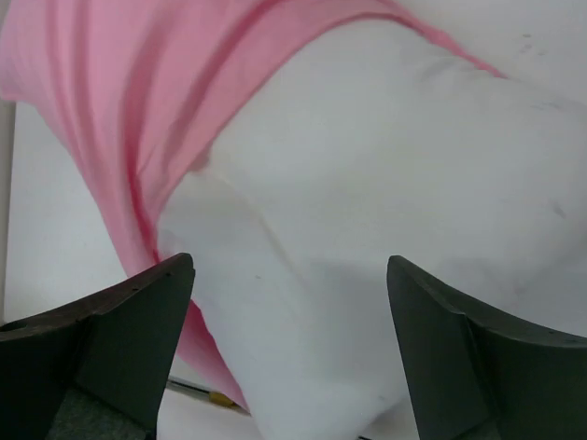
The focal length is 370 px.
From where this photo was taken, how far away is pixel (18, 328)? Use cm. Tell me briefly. The depth is 7.6 cm.
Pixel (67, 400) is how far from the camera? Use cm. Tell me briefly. That's 7.4 cm.
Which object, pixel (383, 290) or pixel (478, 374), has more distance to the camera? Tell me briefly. Pixel (383, 290) lies farther out.
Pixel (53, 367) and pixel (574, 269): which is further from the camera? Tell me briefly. Pixel (574, 269), it's more distant.
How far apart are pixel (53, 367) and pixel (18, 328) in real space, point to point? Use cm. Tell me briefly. Around 1.4 cm.
